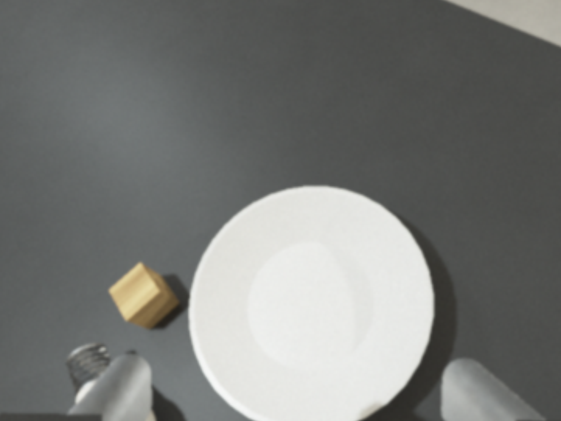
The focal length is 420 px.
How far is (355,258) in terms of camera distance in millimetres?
272

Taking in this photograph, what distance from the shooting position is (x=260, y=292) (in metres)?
0.279

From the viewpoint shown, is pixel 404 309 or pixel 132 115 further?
pixel 132 115

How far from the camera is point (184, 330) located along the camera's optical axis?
28.6 centimetres

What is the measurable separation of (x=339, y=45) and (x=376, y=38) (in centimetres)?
3.1

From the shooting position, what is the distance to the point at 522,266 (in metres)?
0.247

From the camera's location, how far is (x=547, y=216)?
256 mm

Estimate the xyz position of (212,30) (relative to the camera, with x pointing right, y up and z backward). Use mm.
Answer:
(-70, 183, -426)

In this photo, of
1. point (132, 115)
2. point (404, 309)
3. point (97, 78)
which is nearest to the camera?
point (404, 309)

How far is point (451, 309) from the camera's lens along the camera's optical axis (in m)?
0.247

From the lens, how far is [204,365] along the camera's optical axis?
0.809ft

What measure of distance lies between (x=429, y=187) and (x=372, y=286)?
0.079m

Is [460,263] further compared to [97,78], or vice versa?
[97,78]

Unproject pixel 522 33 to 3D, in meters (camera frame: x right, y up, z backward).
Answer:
(0.179, 0.131, -0.320)

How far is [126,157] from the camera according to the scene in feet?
1.236

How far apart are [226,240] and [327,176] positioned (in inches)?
3.45

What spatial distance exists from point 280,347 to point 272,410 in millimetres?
39
